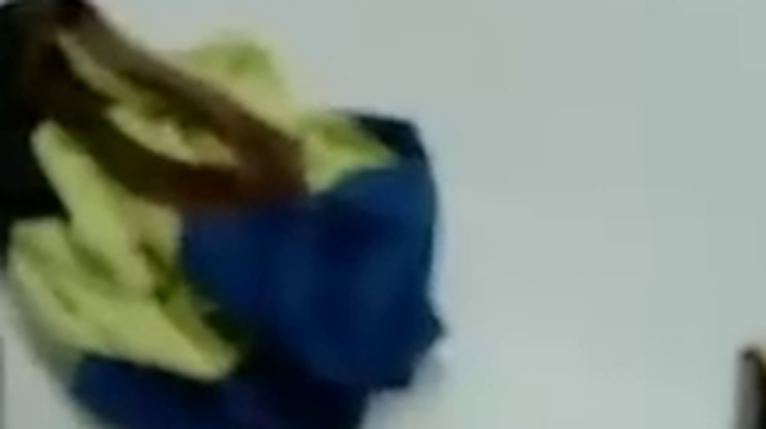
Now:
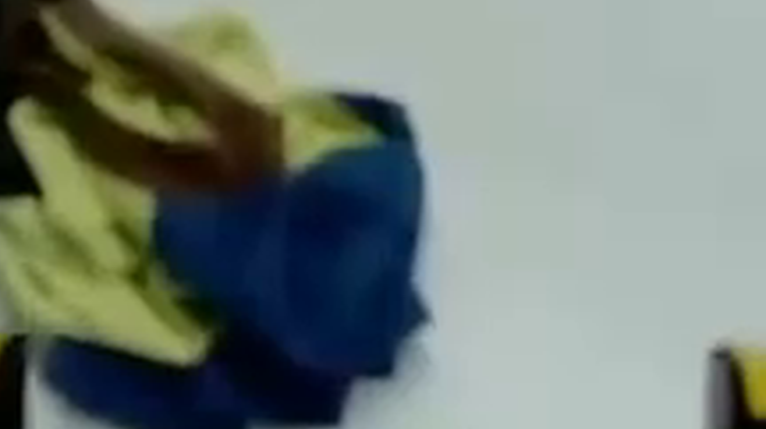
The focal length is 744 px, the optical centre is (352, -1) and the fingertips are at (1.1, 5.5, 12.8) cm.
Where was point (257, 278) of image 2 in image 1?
[280, 295]
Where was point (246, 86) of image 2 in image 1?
[265, 109]
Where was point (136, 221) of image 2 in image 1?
[161, 241]
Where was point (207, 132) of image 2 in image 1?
[228, 155]
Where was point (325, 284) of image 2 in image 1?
[347, 300]
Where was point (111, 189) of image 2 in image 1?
[136, 210]
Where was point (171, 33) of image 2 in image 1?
[190, 57]
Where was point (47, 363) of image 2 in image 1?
[71, 377]
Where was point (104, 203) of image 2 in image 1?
[129, 224]
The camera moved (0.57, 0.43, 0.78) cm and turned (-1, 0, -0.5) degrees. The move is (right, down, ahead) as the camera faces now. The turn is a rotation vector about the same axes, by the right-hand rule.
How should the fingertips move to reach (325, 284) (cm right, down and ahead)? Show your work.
Same point in image 1: (347, 300)
Lens distortion: too large to triangulate
Depth by eye ~ 21.0 cm
Right of the camera ~ -0.8 cm
Down from the camera ~ 8.5 cm
From the fingertips = (right, down, depth) - fingertips = (-0.8, 8.5, 21.0) - (1.1, 5.5, 12.8) = (-1.9, 3.0, 8.2) cm
Between the fingers? no
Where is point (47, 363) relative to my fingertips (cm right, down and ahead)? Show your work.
Same point in image 1: (71, 377)
Lens distortion: too large to triangulate
Depth by eye ~ 21.4 cm
Right of the camera ~ -10.2 cm
Down from the camera ~ 12.3 cm
From the fingertips = (right, down, depth) - fingertips = (-10.2, 12.3, 21.4) - (1.1, 5.5, 12.8) = (-11.3, 6.8, 8.6) cm
Between the fingers? no
